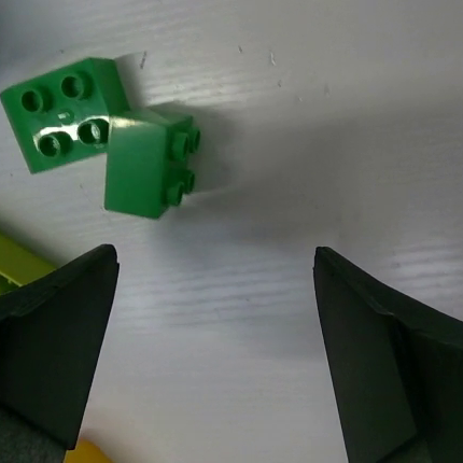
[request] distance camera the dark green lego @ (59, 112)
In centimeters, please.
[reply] Approximately 14.5 cm
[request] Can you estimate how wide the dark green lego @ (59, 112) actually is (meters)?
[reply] Approximately 0.042 m
